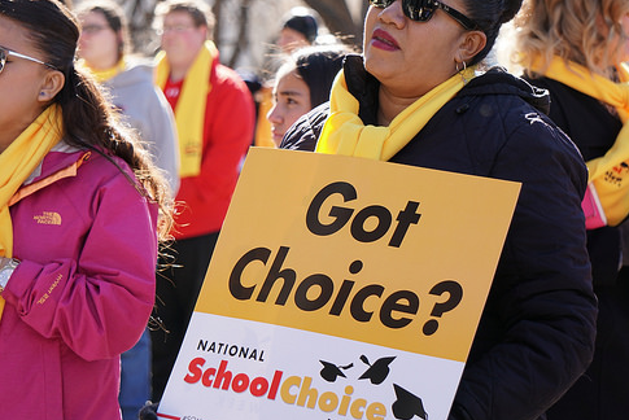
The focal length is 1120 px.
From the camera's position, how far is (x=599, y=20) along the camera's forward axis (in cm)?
376

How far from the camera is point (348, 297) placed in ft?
7.67

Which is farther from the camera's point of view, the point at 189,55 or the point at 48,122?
the point at 189,55

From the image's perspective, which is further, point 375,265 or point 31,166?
point 31,166

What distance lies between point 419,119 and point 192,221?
431 cm

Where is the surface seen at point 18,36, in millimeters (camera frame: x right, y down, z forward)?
(-795, -465, 2976)

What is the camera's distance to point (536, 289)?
7.65 feet

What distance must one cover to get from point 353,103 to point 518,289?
61cm

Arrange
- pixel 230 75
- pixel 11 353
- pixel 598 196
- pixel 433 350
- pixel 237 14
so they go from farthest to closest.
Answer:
1. pixel 237 14
2. pixel 230 75
3. pixel 598 196
4. pixel 11 353
5. pixel 433 350

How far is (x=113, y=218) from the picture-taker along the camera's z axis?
9.40ft

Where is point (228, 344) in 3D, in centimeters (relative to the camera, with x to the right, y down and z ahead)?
(-18, 29, 240)

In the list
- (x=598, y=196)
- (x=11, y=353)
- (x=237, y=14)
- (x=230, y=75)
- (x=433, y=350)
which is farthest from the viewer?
(x=237, y=14)

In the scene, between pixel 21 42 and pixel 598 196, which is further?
pixel 598 196

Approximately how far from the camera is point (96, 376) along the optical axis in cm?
291

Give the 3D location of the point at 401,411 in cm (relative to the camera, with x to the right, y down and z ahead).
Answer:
(17, 40, 222)

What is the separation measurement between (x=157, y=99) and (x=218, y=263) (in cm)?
375

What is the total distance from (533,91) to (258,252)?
0.74m

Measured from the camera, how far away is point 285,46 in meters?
6.83

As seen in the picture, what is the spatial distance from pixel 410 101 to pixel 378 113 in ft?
0.32

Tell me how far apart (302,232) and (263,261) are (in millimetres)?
107

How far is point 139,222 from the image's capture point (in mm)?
2903

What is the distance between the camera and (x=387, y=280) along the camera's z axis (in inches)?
91.6

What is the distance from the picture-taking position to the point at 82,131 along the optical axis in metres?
3.03
